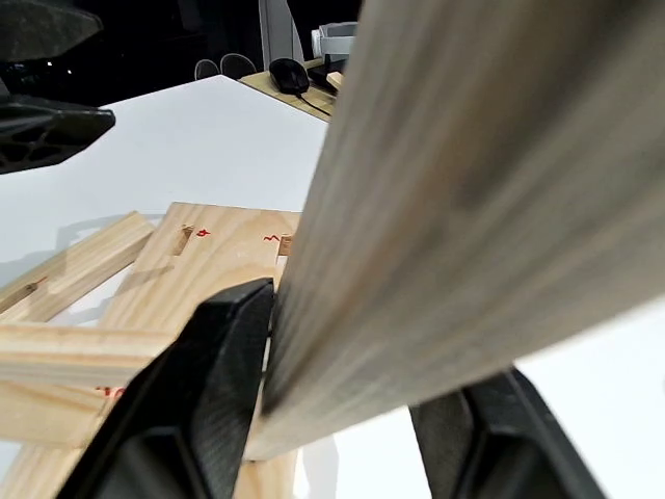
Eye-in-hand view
the spot at (265, 338)–the spot at (501, 158) distance (mm) ... 69
the spot at (283, 472) to the spot at (239, 299) straight line (mm) ... 132
farthest of the spot at (42, 228) and the spot at (501, 158) ... spot at (42, 228)
measured depth of the spot at (265, 338) (mm) ... 85
camera depth of the spot at (283, 472) (mm) ... 163
